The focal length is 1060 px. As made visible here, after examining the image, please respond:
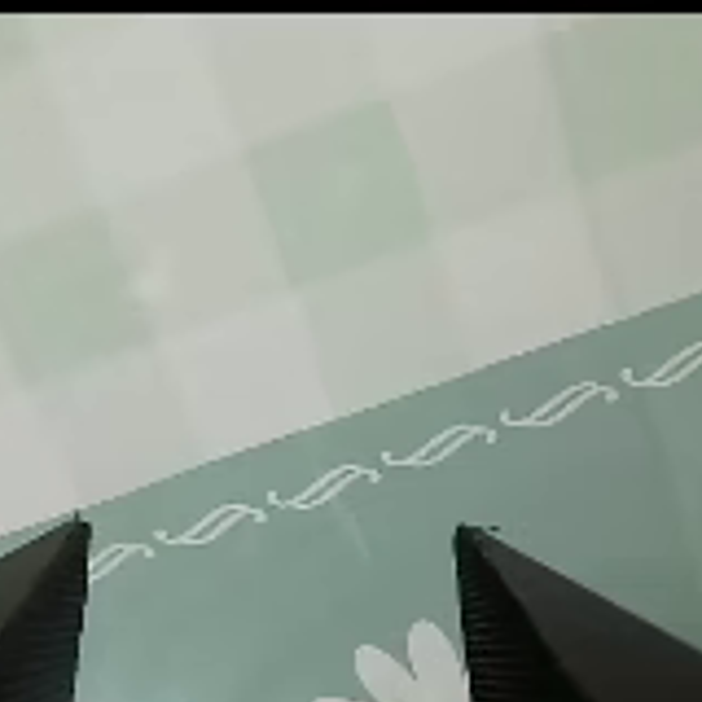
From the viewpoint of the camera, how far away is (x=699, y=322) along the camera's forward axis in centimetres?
29.5

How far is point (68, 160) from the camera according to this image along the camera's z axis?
26.9 cm

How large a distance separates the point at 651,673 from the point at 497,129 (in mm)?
212

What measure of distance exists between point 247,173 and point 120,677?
0.523 ft

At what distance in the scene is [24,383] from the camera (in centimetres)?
28.6

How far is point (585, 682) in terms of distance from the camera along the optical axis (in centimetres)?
7.7

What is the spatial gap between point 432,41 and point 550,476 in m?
0.125

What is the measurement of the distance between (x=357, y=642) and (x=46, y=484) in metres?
0.105

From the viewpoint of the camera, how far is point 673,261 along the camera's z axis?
289mm

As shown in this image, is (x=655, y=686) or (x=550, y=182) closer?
(x=655, y=686)

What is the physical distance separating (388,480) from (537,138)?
0.102 metres

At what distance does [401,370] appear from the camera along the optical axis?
0.962ft

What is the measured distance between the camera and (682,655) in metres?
0.082

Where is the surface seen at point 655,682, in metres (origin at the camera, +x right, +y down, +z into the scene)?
(0.022, 0.024, 0.077)

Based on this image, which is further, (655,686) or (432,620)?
(432,620)

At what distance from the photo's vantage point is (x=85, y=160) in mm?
269

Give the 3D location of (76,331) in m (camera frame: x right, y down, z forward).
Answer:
(-0.074, -0.005, 0.283)

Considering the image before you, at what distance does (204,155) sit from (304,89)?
3.0 centimetres

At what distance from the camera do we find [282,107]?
0.269m

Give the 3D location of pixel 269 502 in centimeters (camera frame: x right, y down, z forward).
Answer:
(-2.3, 4.4, 30.3)
